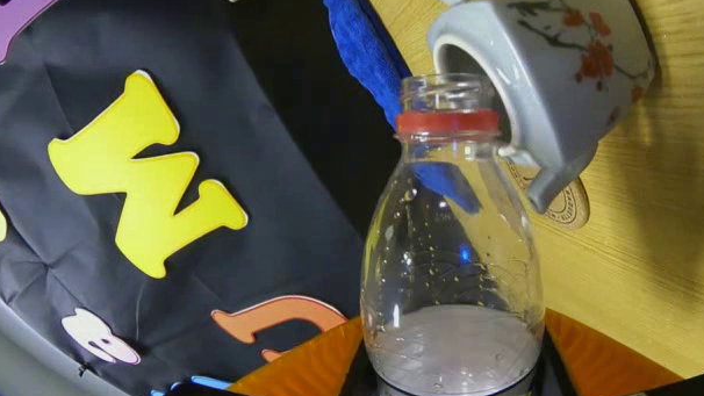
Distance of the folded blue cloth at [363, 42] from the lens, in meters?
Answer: 0.388 m
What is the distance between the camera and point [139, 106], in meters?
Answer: 0.556 m
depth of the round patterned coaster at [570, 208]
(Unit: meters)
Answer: 0.214 m
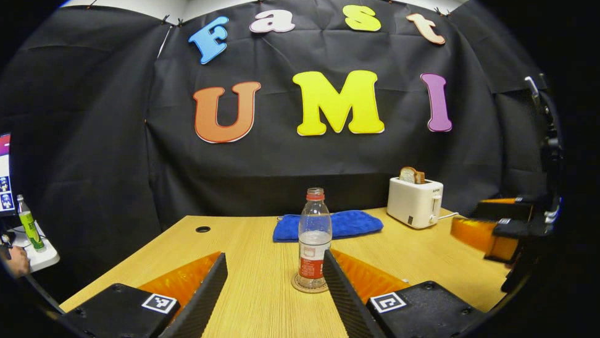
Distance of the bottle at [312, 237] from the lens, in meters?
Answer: 0.300 m
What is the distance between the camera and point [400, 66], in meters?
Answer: 0.687 m
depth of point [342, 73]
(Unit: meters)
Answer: 0.692 m
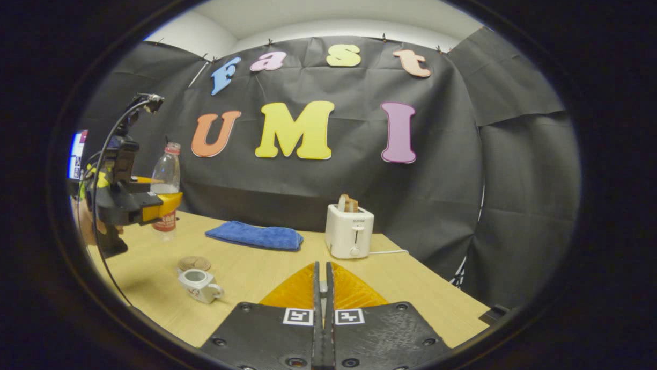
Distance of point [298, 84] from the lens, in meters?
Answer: 0.756 m
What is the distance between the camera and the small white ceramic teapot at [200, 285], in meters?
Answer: 0.165 m
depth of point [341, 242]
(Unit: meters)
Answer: 0.484 m
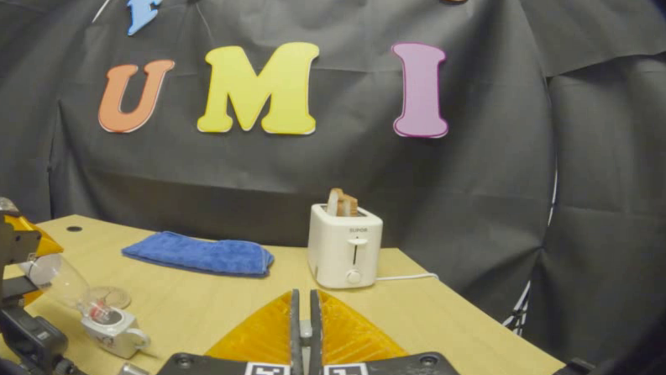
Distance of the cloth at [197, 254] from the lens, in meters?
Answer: 0.569 m
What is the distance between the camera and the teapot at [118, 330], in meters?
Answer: 0.171 m
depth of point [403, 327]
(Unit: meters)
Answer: 0.366 m
